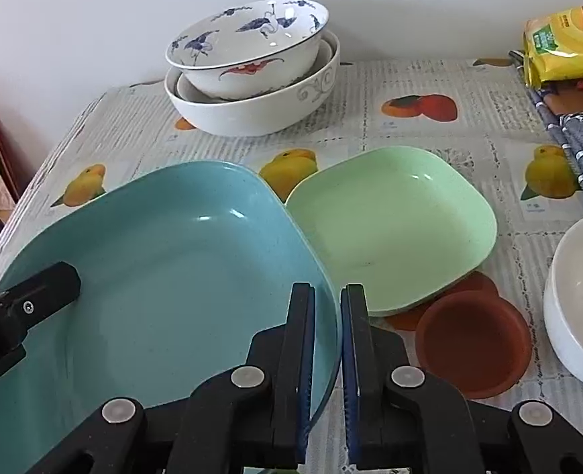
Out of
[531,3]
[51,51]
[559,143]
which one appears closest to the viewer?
[559,143]

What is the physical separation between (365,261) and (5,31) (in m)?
0.690

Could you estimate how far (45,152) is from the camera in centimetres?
71.1

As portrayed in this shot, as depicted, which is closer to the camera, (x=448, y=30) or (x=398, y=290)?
(x=398, y=290)

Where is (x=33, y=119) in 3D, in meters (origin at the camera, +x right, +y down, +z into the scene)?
(-0.498, -0.205, 0.654)

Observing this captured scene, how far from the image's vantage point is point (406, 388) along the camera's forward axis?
7.4cm

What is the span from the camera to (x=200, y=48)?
448mm

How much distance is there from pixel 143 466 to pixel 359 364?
0.048 m

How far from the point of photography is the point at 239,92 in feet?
1.251

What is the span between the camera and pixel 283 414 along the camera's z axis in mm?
73

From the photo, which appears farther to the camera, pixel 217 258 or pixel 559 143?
pixel 559 143

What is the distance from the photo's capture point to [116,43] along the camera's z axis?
532mm

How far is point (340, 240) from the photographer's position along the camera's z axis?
325 millimetres

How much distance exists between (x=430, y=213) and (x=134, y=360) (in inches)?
10.11

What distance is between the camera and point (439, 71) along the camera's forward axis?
0.461m

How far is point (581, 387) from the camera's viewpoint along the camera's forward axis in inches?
8.21

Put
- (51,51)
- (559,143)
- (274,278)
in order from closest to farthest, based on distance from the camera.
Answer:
(274,278) < (559,143) < (51,51)

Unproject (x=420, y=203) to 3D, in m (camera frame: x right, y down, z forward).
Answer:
(0.108, -0.027, 0.332)

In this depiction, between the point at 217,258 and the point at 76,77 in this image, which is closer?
the point at 217,258

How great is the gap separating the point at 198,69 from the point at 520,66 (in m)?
0.387

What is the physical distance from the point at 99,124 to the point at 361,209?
399 millimetres

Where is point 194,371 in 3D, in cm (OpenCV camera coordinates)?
(-3.5, 4.9, 14.1)

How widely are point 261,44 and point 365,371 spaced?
47.4cm
